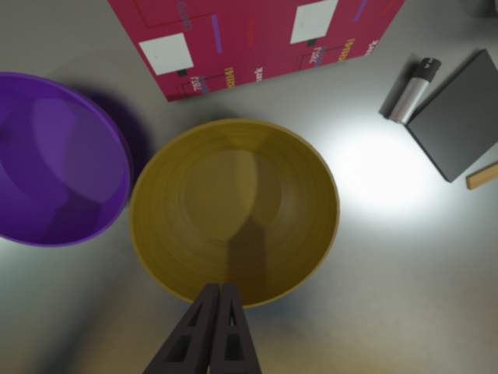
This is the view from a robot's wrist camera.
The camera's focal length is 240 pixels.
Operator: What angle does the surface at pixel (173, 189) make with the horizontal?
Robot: 50 degrees.
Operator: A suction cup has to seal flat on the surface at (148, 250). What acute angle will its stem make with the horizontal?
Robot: 9 degrees.
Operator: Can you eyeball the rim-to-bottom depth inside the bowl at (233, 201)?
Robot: 5.2 cm.
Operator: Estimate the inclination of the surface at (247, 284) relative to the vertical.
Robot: 18 degrees.
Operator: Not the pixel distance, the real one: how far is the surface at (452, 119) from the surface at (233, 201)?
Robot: 20.7 cm.
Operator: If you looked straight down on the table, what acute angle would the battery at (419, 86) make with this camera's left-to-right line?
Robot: 66 degrees.
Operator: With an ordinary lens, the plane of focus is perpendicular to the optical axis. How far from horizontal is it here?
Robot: 21 degrees.
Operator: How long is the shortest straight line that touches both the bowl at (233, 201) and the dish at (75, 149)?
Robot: 0.9 cm.
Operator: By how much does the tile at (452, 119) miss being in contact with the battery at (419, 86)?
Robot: 0.6 cm.
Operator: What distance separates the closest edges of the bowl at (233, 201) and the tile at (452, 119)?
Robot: 10.1 cm.
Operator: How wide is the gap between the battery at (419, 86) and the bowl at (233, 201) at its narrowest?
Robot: 8.6 cm.
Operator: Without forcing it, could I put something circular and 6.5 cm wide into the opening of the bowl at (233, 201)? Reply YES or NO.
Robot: YES.
